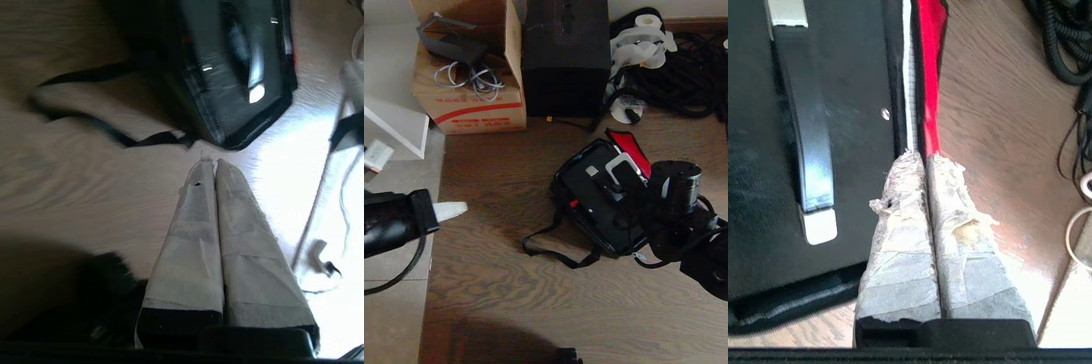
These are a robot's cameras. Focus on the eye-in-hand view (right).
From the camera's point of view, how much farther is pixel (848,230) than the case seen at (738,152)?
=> My estimate is 4.7 cm.
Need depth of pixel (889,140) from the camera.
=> Around 29.0 cm.
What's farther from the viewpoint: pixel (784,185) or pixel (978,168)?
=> Farther: pixel (978,168)
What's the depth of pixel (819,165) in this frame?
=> I'd say 24.5 cm.
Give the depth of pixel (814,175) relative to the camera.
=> Roughly 24.4 cm.
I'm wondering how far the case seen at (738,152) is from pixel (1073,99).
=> I get 61.0 cm.
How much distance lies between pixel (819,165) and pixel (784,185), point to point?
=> Just about 3.4 cm.
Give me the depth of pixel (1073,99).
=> Around 63.7 cm.
